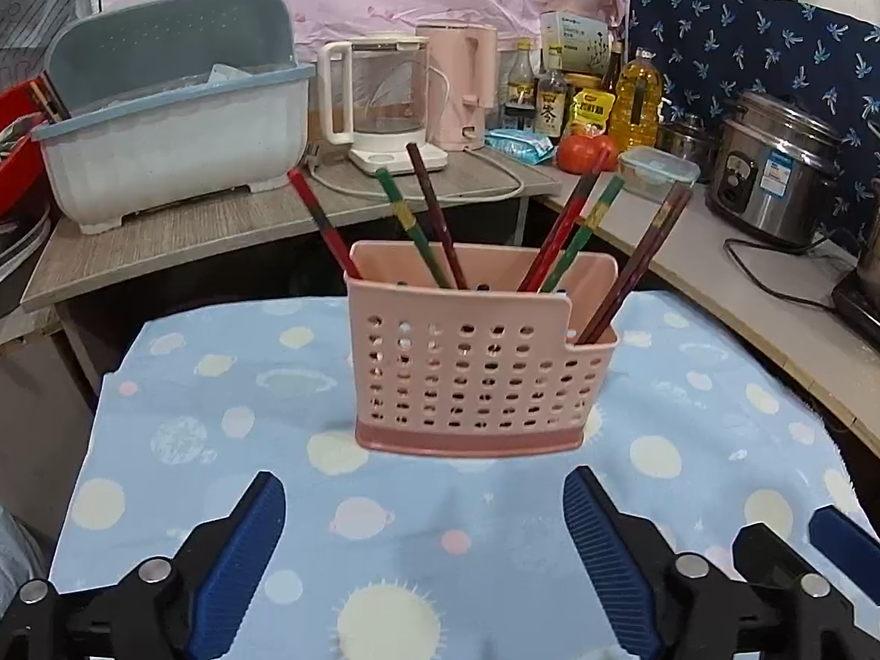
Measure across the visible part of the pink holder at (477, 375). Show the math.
True size ≈ 17.6 cm
Edges: (352, 346), (611, 356)
Size in pixels = √((611 - 352)² + (356 - 346)²) = 259 px
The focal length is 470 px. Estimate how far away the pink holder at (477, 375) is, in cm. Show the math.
Depth = focal length · true size / size in pixels = 470 · 17.6 / 259 = 31.9 cm
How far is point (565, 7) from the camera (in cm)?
93.2
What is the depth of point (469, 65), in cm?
69.6
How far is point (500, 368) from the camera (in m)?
0.301
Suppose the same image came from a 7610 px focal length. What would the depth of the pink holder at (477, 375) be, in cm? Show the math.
Depth = focal length · true size / size in pixels = 7610 · 17.6 / 259 = 517.1 cm
